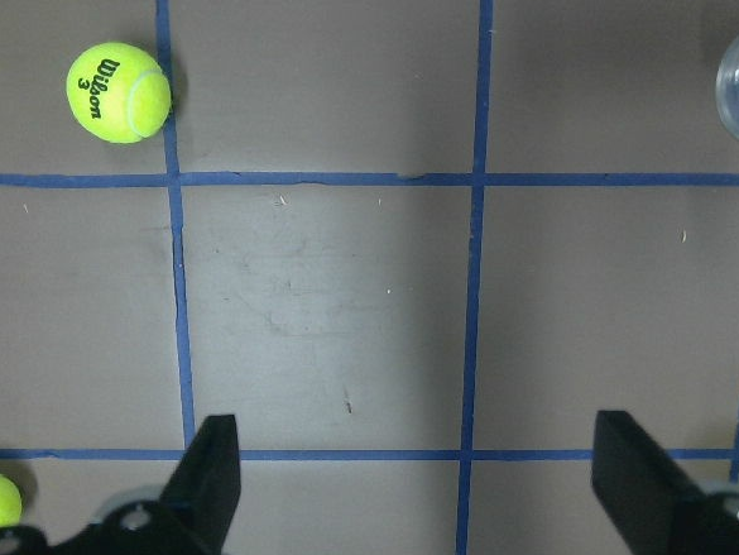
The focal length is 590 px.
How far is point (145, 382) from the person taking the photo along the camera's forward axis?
50.1 cm

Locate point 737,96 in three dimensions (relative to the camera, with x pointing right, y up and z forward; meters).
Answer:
(0.238, 0.117, 0.381)

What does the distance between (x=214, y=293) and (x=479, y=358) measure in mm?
227

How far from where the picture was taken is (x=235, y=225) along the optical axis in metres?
0.473

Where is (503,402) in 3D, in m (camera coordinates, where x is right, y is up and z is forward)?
(0.115, -0.107, 0.506)

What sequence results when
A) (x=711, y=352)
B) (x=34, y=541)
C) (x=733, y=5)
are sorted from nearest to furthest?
(x=34, y=541) → (x=733, y=5) → (x=711, y=352)

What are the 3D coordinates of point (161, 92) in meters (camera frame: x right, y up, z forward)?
(-0.146, 0.130, 0.416)

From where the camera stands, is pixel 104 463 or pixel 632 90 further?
pixel 104 463

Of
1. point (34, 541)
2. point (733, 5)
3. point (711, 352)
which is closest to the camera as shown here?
point (34, 541)

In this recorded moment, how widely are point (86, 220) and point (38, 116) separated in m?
0.085

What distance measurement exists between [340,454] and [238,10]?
36.8cm

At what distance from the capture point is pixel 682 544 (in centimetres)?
8.3

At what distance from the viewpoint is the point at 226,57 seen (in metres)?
0.445

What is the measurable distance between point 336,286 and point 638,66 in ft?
0.943

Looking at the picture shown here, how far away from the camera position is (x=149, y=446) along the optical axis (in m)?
0.514

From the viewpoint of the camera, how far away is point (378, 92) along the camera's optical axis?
451mm

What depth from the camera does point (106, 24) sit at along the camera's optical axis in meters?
0.440

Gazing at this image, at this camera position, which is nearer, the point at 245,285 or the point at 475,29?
the point at 475,29

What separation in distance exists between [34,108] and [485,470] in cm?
47.2

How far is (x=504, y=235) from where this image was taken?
1.558 ft

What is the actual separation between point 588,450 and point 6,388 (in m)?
0.503

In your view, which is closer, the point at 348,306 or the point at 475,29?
the point at 475,29

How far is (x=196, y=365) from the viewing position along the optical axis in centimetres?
49.8
